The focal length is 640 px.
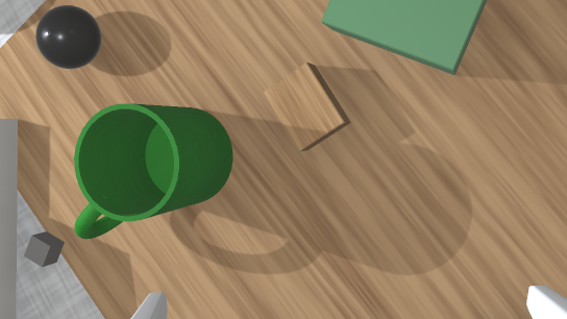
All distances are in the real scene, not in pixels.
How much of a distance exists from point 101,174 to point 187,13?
0.411 ft

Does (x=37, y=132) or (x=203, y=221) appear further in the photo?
(x=37, y=132)

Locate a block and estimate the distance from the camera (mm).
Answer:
[306, 106], 385 mm

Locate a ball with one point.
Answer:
[68,37]

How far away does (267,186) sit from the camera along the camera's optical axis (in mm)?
418

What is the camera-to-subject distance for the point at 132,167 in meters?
0.419

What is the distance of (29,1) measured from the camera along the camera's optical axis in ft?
1.514

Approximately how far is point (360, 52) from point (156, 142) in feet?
0.490

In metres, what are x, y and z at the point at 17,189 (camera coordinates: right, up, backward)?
(-0.199, -0.022, -0.471)

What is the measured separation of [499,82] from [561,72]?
0.033 m

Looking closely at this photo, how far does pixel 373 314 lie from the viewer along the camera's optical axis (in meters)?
0.404

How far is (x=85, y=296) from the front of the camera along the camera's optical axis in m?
0.461

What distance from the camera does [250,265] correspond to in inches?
16.71

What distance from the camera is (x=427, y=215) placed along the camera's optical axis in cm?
39.1

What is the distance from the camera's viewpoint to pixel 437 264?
391 mm

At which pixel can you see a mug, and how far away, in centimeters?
(143,163), 43.4 centimeters

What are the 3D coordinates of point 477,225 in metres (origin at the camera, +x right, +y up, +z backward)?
(0.115, -0.039, -0.384)

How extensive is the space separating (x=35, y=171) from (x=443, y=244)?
0.961 feet
